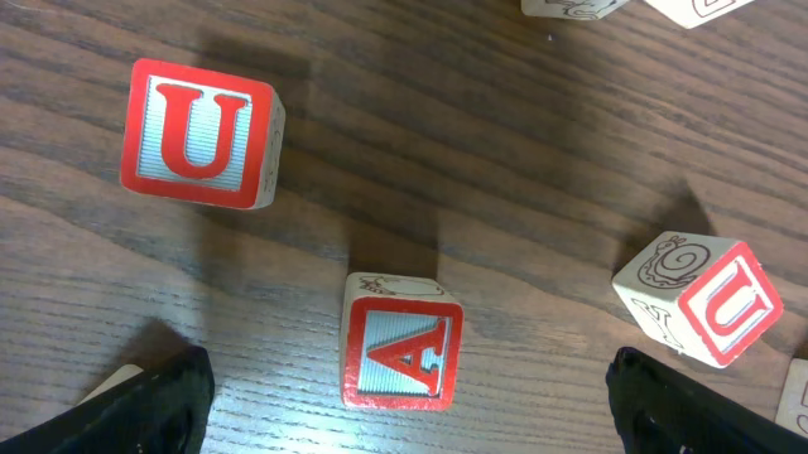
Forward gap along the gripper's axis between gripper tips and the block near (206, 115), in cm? 2.4 cm.
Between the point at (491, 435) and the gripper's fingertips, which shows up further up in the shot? The gripper's fingertips.
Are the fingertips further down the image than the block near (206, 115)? Yes.
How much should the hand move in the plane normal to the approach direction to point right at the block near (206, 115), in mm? 45 mm left; 54 mm up.
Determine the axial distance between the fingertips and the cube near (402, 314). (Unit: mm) 14 mm.
